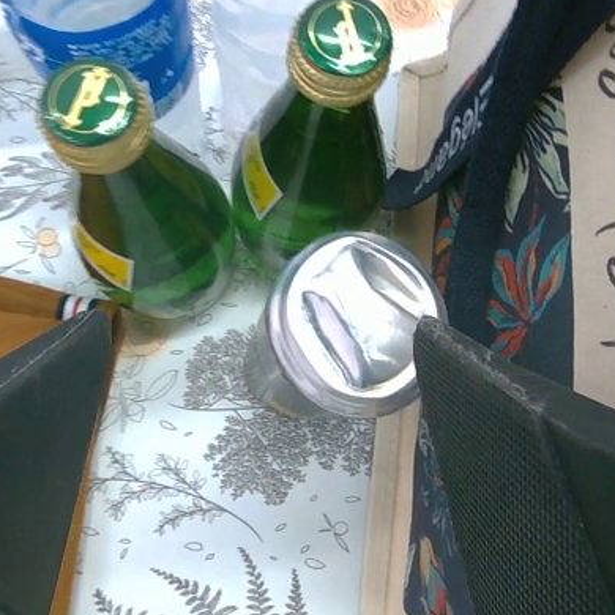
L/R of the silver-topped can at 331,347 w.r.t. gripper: Right.
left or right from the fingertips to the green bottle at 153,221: Left.
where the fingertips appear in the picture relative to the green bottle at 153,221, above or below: Below.
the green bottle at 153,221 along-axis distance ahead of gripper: 6cm.
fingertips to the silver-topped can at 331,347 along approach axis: 1cm.
